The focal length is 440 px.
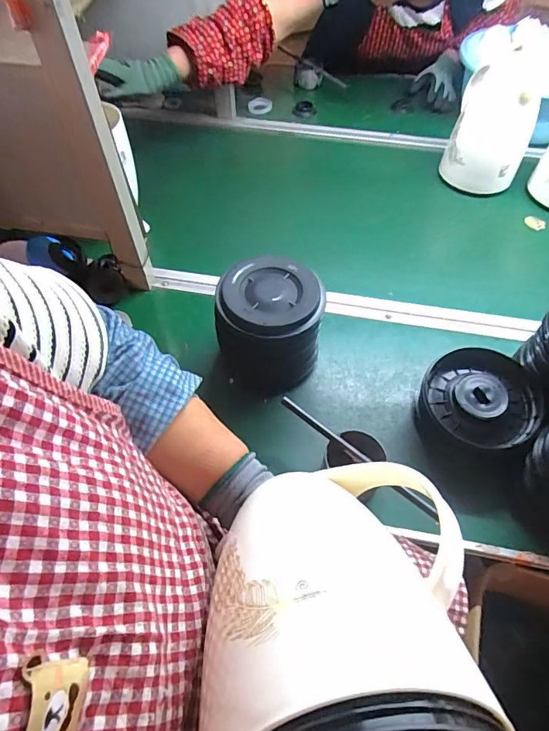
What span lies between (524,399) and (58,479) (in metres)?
0.533

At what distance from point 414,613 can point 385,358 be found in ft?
1.469

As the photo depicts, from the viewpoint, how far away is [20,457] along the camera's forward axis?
21.1 centimetres

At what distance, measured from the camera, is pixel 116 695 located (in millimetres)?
211

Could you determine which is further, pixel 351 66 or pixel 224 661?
pixel 351 66

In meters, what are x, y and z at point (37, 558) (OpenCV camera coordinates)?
(-0.108, 0.088, 0.200)

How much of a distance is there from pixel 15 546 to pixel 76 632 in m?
0.050

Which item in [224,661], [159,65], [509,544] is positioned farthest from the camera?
[159,65]

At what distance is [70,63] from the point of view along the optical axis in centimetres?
46.3

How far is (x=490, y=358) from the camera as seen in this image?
56.9 centimetres

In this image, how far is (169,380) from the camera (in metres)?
0.390

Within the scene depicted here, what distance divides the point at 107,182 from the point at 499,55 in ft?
2.978

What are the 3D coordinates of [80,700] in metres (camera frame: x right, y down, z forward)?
(-0.085, 0.148, 0.194)

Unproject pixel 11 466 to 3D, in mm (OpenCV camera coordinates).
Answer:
(-123, 47, 204)

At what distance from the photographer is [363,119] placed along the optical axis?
3.168ft

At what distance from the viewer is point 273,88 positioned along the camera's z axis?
989 millimetres

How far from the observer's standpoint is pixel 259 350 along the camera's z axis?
0.592 metres

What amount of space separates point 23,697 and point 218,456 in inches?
8.76

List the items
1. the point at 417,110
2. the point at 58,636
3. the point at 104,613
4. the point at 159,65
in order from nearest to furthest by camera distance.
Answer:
1. the point at 58,636
2. the point at 104,613
3. the point at 159,65
4. the point at 417,110

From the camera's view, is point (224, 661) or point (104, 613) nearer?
point (104, 613)

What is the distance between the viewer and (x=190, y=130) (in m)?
0.910

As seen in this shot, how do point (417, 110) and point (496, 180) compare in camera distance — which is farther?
point (417, 110)

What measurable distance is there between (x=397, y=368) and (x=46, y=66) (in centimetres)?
56.5
